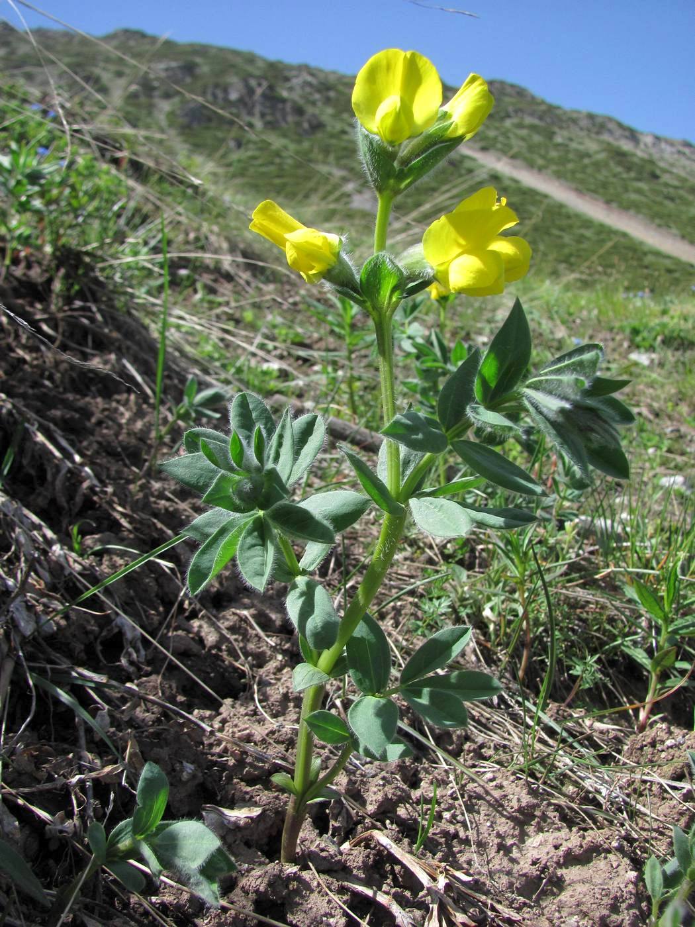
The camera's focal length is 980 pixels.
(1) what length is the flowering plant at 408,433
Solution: 0.201 m
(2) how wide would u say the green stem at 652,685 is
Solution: 0.003 m
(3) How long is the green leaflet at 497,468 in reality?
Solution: 0.025 m
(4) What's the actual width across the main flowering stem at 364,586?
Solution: 0.005 m
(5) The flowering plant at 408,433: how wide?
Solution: 0.109 m
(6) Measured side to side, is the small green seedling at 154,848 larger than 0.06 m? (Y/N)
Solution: N
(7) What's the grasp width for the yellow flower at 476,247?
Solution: 0.026 m
